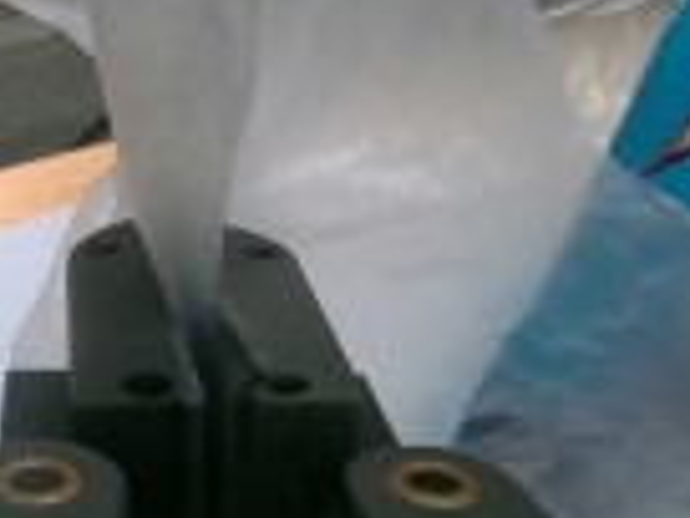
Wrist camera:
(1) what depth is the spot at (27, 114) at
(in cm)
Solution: roughly 169.2 cm
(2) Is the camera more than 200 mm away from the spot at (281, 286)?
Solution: no
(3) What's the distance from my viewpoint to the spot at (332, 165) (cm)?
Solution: roughly 14.1 cm
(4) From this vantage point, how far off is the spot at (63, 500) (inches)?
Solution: roughly 2.8 in
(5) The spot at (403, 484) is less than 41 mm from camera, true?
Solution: no
